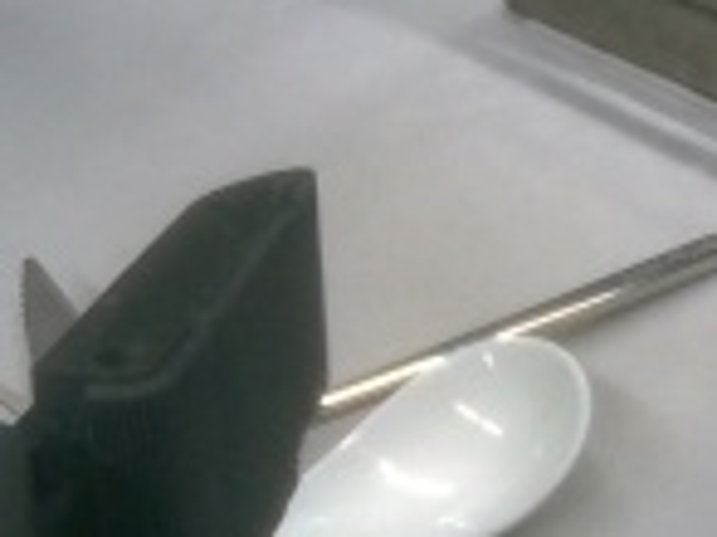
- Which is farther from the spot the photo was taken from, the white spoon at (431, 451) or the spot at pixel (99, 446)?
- The white spoon at (431, 451)
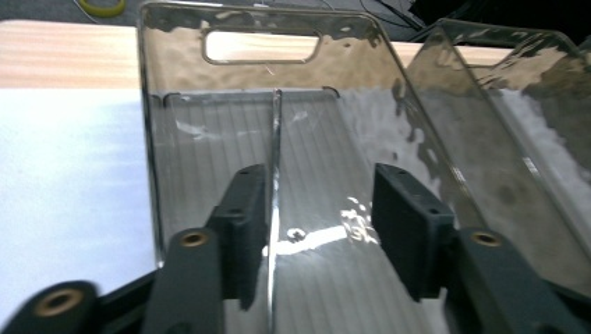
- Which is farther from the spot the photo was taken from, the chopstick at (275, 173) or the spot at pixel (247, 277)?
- The chopstick at (275, 173)
